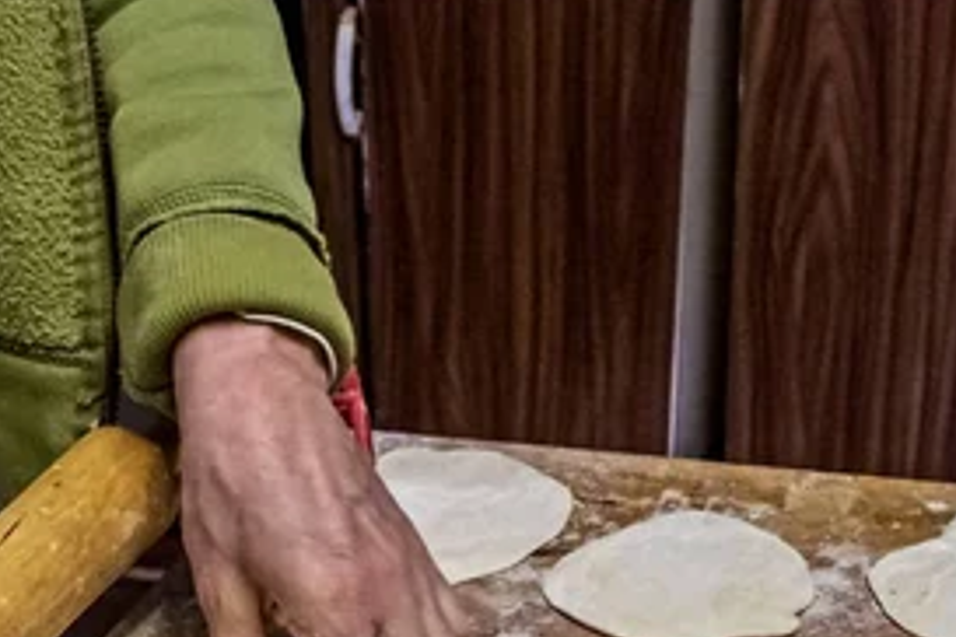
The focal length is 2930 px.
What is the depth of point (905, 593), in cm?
119.8
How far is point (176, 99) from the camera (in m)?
1.13
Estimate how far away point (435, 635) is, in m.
1.11
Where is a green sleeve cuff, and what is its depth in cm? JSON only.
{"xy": [218, 288], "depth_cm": 110.0}
